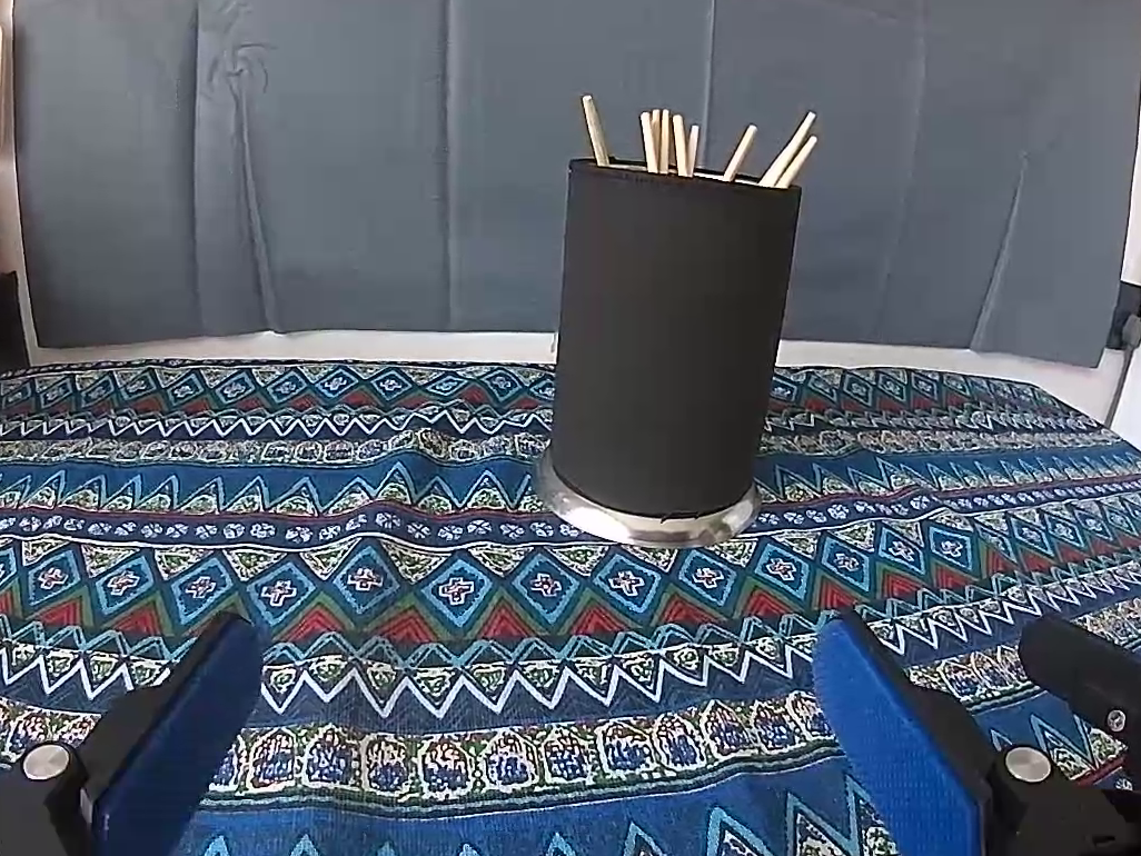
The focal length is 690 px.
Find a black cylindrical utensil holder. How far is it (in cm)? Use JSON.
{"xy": [675, 276], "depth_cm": 26.7}
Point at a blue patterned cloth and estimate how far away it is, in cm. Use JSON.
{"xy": [538, 828], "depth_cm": 17.4}
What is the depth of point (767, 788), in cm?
18.6
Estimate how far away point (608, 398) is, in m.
0.299
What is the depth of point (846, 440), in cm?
41.8
